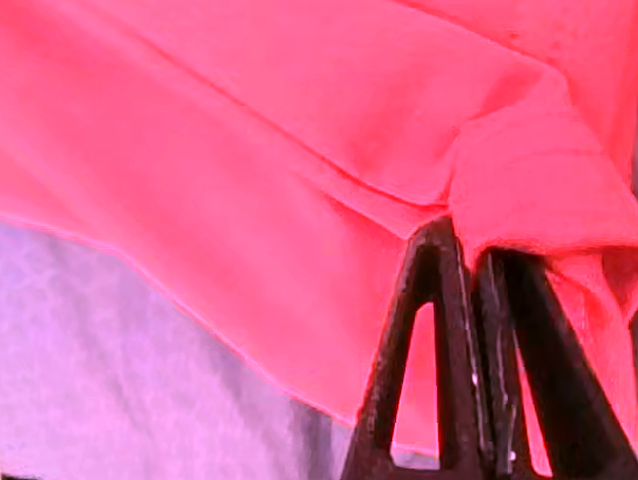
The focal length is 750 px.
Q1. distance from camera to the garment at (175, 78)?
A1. About 13.6 centimeters

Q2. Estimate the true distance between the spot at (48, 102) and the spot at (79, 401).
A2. About 9.2 centimeters

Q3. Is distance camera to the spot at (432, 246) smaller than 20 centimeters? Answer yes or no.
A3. Yes

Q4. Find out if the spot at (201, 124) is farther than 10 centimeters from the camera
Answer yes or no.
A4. Yes

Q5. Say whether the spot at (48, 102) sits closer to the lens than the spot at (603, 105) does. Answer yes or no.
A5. No

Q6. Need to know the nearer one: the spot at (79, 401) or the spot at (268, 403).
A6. The spot at (268, 403)

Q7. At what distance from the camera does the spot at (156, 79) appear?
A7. About 14.5 centimeters

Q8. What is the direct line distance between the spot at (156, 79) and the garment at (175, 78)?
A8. About 1.0 centimeters

